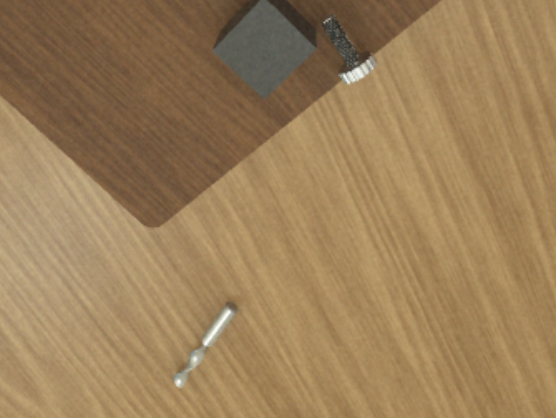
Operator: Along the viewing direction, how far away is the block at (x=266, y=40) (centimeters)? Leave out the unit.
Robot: 39.0
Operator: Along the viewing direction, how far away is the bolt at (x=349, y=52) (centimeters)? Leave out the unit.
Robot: 41.9
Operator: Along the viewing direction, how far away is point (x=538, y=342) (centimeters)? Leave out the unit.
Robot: 54.5
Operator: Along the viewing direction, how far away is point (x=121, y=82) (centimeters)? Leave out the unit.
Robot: 44.9
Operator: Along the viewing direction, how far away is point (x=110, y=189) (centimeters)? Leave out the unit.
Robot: 48.9
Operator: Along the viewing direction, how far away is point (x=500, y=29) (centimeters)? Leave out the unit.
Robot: 42.8
